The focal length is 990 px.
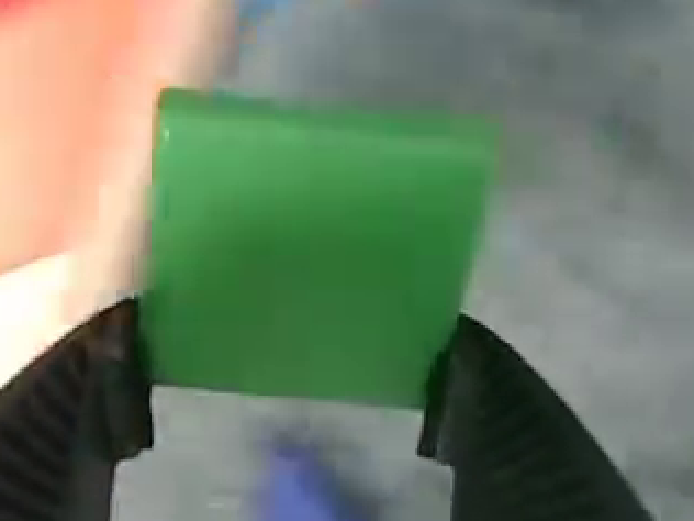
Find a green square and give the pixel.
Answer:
(308, 247)

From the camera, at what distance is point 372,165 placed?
0.113 m

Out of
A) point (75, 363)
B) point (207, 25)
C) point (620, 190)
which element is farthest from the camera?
point (620, 190)

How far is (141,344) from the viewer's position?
120mm

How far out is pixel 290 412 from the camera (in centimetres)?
17.1

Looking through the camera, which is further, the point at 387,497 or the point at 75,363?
the point at 387,497

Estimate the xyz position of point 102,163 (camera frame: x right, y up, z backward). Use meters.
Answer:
(-0.036, 0.014, -0.144)

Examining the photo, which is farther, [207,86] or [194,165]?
[207,86]

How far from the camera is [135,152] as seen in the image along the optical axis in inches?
5.64

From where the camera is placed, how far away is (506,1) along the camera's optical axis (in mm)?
148

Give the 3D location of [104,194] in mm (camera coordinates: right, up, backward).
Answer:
(-36, 10, -146)

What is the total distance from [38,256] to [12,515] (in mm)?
68

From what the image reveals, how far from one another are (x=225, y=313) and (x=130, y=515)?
7.2 cm

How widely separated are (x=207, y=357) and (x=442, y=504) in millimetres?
73

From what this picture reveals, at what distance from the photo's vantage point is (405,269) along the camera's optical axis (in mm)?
118

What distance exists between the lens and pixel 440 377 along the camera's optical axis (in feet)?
0.401

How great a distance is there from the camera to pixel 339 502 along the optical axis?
0.582 ft

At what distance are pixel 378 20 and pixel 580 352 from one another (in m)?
0.065
